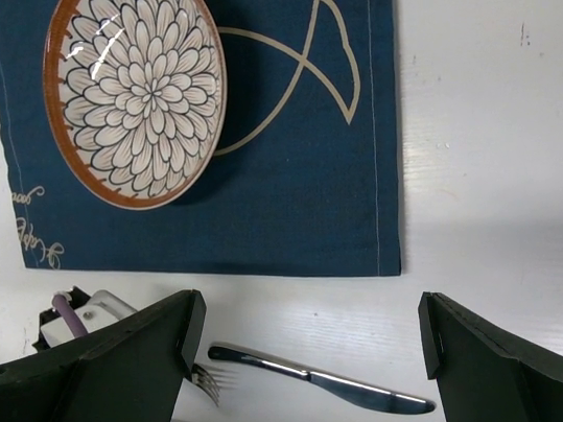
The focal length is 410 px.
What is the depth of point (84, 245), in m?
0.453
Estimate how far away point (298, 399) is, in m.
0.387
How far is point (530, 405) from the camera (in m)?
0.073
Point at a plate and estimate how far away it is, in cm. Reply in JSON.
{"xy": [134, 99], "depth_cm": 38.0}
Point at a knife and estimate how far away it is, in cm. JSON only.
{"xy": [327, 379], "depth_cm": 36.8}
